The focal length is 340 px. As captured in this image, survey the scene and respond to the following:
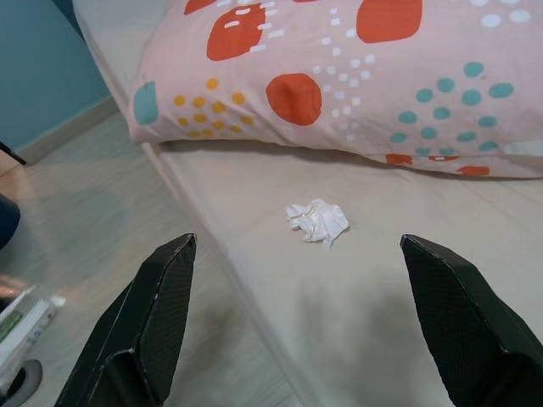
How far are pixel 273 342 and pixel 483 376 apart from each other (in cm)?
27.5

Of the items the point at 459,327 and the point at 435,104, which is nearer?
the point at 459,327

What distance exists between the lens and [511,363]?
0.212ft

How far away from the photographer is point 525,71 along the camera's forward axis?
0.887 feet

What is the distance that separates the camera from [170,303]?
0.08 metres

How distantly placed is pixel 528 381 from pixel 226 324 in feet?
2.69

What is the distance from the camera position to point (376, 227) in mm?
353

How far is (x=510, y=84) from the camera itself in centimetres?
27.5

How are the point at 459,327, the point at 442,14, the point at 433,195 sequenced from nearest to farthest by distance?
the point at 459,327 → the point at 442,14 → the point at 433,195

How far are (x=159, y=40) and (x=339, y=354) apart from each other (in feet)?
1.39

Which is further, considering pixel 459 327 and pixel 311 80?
pixel 311 80

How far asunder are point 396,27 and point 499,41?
0.269 feet

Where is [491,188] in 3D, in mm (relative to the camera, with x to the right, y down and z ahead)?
(221, -11, 345)

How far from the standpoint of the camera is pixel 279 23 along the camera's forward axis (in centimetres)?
35.4

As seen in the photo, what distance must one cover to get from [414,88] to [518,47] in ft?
0.26

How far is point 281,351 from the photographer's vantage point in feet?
1.04

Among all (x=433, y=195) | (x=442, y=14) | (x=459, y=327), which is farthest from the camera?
(x=433, y=195)

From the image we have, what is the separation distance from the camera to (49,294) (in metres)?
0.97

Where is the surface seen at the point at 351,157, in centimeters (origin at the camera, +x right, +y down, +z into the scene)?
(9.5, -5.1, 41.1)

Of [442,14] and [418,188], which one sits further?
[418,188]

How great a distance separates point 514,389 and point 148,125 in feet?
1.44

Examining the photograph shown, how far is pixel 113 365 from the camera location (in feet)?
0.21

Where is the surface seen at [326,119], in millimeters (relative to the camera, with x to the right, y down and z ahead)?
(54, -80, 343)
